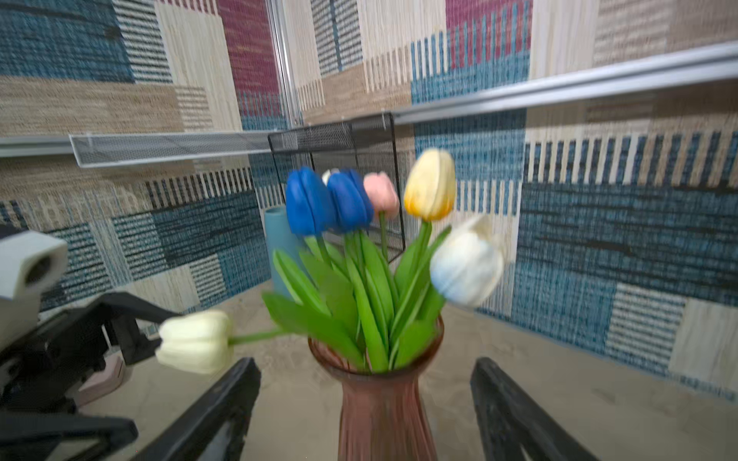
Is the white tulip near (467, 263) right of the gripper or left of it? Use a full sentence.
In the photo, the white tulip near (467, 263) is found to the right of the gripper.

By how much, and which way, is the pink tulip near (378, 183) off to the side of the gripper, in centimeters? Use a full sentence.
The side-to-side move that centers the gripper on the pink tulip near (378, 183) is 1.4 centimetres right.

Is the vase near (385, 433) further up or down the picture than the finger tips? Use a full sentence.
In the picture, the vase near (385, 433) appears further down.

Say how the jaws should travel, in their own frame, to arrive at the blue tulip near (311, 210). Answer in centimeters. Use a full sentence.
Using the gripper's own axes, the move from the fingertips to the blue tulip near (311, 210) is 3.2 centimetres left, 2.3 centimetres up and 9.0 centimetres forward.

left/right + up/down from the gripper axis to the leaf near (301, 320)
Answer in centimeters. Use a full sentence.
To line the gripper up with the leaf near (301, 320) in its own frame, it should move 3.9 centimetres left and 3.8 centimetres down.

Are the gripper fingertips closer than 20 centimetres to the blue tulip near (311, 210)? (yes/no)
yes

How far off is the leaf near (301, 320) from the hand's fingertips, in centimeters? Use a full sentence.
The leaf near (301, 320) sits 8.3 centimetres from the gripper's fingertips.

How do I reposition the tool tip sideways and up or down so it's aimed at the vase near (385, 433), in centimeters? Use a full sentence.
To aim the arm at the vase near (385, 433), jog it 1.6 centimetres right and 11.7 centimetres down.

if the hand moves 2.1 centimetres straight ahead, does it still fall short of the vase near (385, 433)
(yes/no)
yes

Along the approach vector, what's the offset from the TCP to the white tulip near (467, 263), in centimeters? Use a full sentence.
Along the gripper's pointing direction, the white tulip near (467, 263) lies ahead of the fingertips by 4.4 centimetres.

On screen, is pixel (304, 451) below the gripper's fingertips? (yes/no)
Yes.

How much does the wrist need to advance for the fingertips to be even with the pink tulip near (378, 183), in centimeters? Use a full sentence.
The along-axis distance from the fingertips to the pink tulip near (378, 183) works out to 15.3 centimetres.

